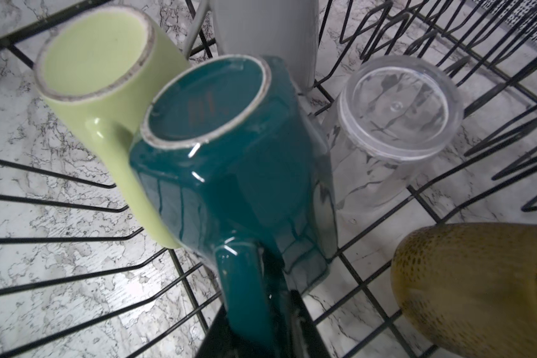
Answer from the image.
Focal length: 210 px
end effector lateral offset to the pale yellow-green mug seen at (105, 65): Left: 2.6 inches.
finger alignment to the dark teal mug seen at (230, 163): Left: 0.4 inches / up: 2.6 inches.
remaining TCP advance to the pale yellow-green mug seen at (105, 65): 1.5 inches.
